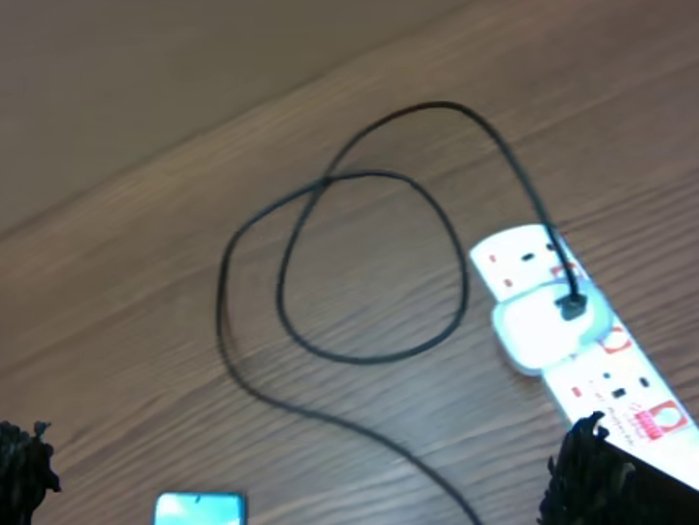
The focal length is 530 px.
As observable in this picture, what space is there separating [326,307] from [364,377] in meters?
0.068

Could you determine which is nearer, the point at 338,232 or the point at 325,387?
the point at 325,387

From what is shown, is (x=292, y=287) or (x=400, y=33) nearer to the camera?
(x=292, y=287)

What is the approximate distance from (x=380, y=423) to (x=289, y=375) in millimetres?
83

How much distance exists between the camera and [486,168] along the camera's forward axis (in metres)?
0.469

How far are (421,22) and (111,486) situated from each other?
52.8cm

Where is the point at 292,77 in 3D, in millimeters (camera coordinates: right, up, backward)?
(-60, 192, -546)

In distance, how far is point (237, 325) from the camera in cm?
46.0

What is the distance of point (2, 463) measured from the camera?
0.077 metres

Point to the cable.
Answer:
[440,105]

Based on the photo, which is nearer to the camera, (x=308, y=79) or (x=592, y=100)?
(x=592, y=100)

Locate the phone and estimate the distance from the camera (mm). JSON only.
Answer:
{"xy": [197, 524], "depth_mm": 391}

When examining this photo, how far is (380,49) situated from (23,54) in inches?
13.22

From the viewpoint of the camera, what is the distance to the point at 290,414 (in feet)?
1.370

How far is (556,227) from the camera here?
1.424 ft

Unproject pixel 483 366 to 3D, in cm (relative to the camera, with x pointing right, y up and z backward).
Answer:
(9.8, -7.7, -40.3)

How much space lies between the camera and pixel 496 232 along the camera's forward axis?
443mm

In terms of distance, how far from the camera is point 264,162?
52.6cm

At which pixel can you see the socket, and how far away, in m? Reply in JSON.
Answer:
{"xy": [608, 377], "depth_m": 0.359}

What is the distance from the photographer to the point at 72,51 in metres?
0.431

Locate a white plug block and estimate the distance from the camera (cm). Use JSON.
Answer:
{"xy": [535, 323], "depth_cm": 35.2}
